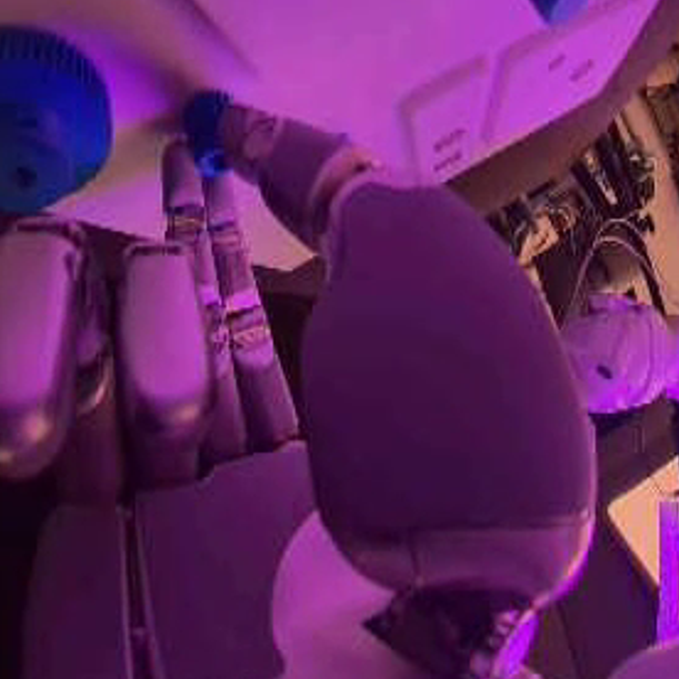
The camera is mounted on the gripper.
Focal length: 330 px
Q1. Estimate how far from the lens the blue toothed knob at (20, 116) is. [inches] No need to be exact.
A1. 2 in

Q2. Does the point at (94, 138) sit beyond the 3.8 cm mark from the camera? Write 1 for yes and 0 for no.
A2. 1

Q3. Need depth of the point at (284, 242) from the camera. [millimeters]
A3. 268 mm

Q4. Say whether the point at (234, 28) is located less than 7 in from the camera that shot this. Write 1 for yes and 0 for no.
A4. 1

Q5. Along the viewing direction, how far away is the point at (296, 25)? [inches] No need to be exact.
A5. 3 in

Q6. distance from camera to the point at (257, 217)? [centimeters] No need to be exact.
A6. 21 cm

